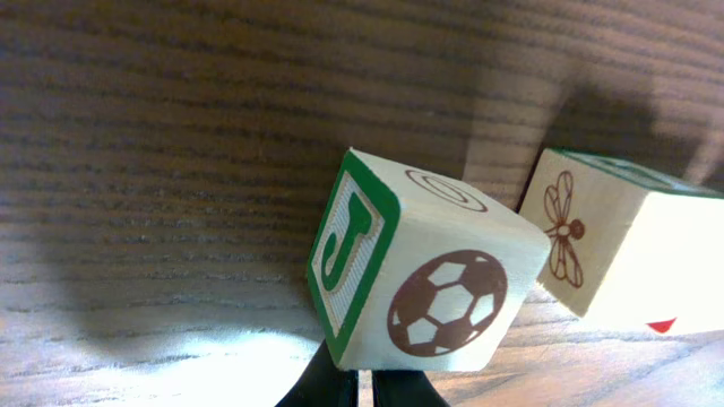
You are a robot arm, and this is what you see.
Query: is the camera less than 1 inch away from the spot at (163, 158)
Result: No.
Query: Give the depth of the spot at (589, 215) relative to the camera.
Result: 3 inches.
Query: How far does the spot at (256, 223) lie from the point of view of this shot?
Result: 3 inches.
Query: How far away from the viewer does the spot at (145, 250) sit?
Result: 3 inches.
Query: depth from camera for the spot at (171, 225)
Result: 3 inches.
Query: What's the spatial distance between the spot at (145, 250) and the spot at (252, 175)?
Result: 1 inch.
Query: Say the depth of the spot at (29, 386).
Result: 3 inches.
